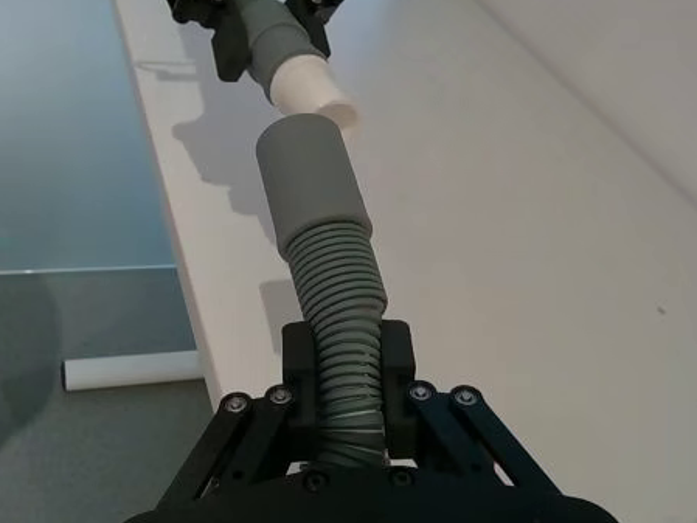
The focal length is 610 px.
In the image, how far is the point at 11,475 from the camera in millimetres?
956

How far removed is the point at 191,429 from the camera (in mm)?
1106

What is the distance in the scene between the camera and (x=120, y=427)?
3.486 feet

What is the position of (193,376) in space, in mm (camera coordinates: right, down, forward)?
(-302, 223, 1172)

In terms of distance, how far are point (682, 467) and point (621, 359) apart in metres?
0.071

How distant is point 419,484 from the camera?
0.123 metres

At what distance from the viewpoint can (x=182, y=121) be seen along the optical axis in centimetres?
40.9

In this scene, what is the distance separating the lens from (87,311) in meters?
1.201

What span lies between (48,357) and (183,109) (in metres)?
0.869

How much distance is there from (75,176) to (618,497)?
1.043 m

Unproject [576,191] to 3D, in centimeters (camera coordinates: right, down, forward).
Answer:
(19.2, -5.9, 52.3)

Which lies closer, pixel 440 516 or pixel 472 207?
pixel 440 516

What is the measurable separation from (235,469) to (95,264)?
125.4 centimetres

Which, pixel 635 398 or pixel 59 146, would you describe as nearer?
pixel 635 398

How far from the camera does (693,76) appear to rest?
58.3 centimetres

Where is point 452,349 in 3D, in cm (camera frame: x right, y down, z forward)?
(5.7, 4.9, 34.3)

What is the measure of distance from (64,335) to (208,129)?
0.896m

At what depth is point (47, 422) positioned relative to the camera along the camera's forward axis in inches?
40.57

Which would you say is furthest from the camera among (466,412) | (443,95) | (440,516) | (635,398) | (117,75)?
(117,75)

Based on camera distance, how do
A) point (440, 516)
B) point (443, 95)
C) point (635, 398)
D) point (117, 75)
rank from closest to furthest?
1. point (440, 516)
2. point (635, 398)
3. point (443, 95)
4. point (117, 75)

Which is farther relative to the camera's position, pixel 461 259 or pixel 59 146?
pixel 59 146

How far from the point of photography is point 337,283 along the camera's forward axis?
6.73 inches

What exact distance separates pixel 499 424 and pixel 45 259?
1.259 meters
